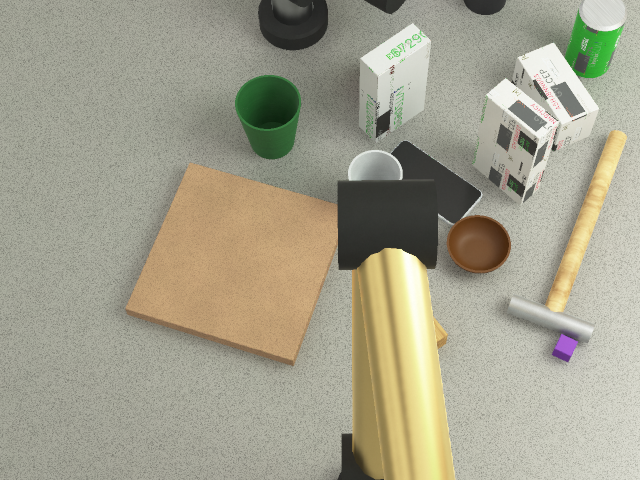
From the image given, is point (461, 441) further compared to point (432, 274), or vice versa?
point (432, 274)

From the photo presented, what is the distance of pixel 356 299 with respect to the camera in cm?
103.4

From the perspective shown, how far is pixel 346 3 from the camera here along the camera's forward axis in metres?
1.735

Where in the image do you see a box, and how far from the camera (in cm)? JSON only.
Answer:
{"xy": [393, 82], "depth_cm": 151.7}

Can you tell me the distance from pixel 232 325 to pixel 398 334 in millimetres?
572

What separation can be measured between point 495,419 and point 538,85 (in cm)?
46.5

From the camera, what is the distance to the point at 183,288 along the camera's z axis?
4.948ft

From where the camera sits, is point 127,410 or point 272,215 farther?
point 272,215

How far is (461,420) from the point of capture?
1443 millimetres

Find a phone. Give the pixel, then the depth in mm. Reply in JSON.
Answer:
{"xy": [448, 182], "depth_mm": 1585}

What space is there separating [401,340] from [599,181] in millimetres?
714

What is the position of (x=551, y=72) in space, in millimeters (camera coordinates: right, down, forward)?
(320, -232, 1584)

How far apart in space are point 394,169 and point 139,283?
1.215ft

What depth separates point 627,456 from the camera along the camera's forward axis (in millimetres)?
1417

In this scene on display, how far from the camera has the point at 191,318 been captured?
4.886 feet

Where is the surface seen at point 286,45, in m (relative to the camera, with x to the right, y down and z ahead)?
(-0.049, -0.286, 1.685)

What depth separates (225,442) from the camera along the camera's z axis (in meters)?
1.437

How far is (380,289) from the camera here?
3.115 feet
